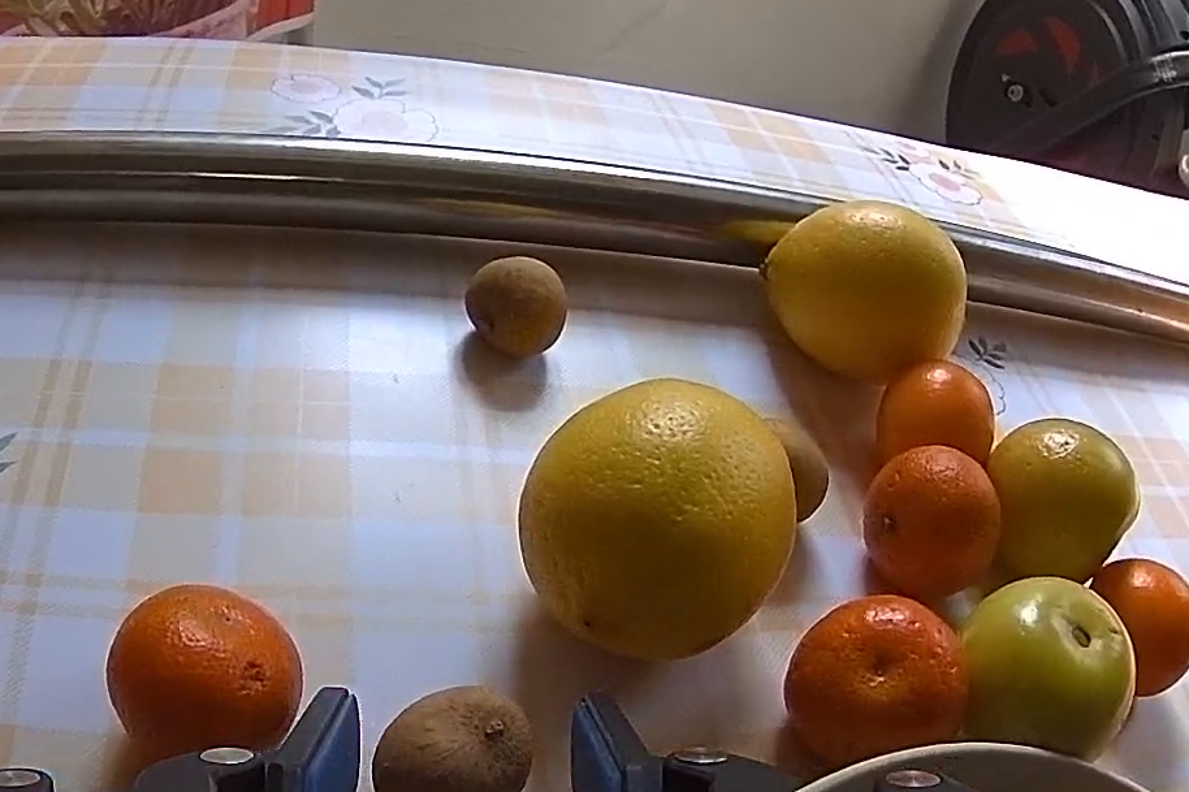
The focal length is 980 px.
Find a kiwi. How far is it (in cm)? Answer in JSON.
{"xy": [452, 762], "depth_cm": 15.9}
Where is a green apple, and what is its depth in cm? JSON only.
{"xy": [1045, 650], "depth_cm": 17.8}
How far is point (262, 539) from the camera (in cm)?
21.4
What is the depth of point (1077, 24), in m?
1.01
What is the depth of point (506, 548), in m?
0.22
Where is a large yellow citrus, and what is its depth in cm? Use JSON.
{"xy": [661, 498], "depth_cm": 17.6}
